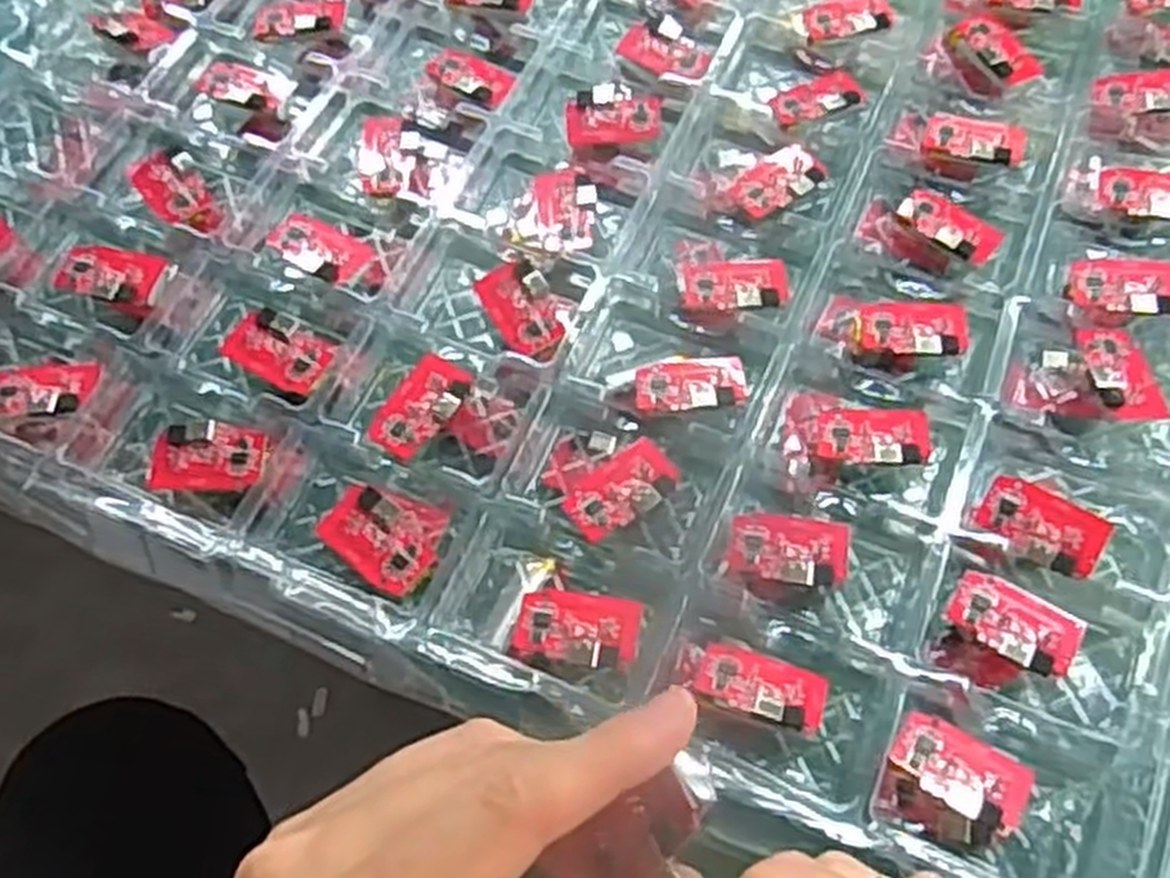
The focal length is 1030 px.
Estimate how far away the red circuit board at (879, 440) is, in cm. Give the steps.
Edge pixels: (812, 442), (932, 442)
Real span ≈ 3.8 cm
Apparent span = 932 − 812 = 120 px
Depth = focal length × real span / apparent span = 1030 × 3.8 / 120 = 32.6 cm
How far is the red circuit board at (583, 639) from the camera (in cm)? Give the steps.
Edge pixels: (512, 624), (638, 647)
Real span ≈ 3.8 cm
Apparent span = √((638 − 512)² + (647 − 624)²) = 128 px
Depth = focal length × real span / apparent span = 1030 × 3.8 / 128 = 30.6 cm
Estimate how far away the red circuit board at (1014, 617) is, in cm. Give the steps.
Edge pixels: (951, 594), (1076, 658)
Real span ≈ 4.1 cm
Apparent span = √((1076 − 951)² + (658 − 594)²) = 140 px
Depth = focal length × real span / apparent span = 1030 × 4.1 / 140 = 30.2 cm
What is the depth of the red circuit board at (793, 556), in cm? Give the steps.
Edge pixels: (722, 556), (850, 556)
Real span ≈ 3.9 cm
Apparent span = 850 − 722 = 128 px
Depth = focal length × real span / apparent span = 1030 × 3.9 / 128 = 31.4 cm
